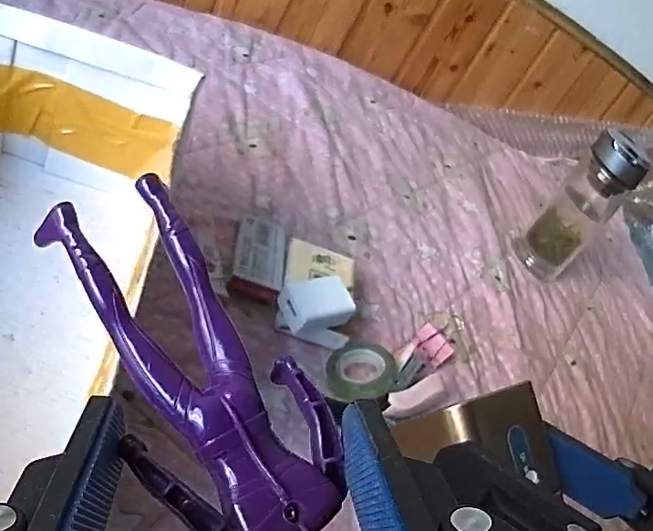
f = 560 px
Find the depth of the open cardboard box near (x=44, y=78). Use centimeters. 32.8 centimeters
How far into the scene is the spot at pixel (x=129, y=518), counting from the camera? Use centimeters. 25.7 centimeters
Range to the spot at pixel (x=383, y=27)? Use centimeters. 72.8 centimeters
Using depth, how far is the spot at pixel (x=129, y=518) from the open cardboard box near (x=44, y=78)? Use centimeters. 28.3 centimeters
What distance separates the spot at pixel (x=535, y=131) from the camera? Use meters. 0.862 meters
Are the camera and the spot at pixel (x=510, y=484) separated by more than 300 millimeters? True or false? False
